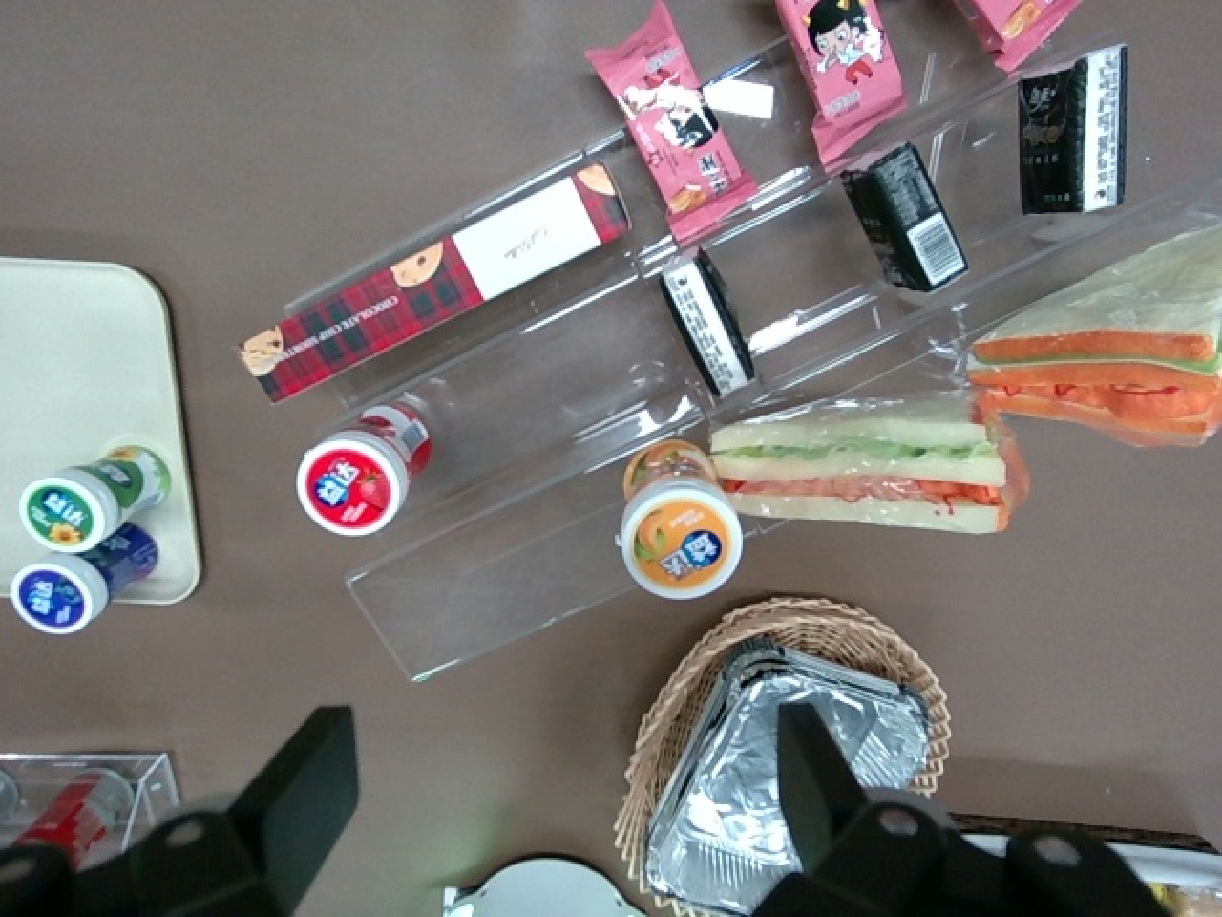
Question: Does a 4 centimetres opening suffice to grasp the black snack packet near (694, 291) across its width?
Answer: yes

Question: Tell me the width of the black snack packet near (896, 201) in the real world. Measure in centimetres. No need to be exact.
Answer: Around 4 centimetres across.

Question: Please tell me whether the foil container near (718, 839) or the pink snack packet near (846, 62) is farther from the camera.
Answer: Looks like the foil container.

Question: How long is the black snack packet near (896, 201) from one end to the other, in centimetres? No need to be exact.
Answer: About 7 centimetres, I think.

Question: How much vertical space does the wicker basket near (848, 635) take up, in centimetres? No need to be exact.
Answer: Its top is 7 centimetres up.

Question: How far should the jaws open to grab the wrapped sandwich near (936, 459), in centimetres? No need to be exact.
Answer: Somewhere near 5 centimetres.

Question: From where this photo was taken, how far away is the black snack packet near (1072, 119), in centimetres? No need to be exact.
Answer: It's 36 centimetres away.

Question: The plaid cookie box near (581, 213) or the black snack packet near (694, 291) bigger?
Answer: The plaid cookie box, at its longest.

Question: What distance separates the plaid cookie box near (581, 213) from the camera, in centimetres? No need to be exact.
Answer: 40 centimetres.

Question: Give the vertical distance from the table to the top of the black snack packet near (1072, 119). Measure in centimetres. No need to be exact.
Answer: It reaches 15 centimetres.

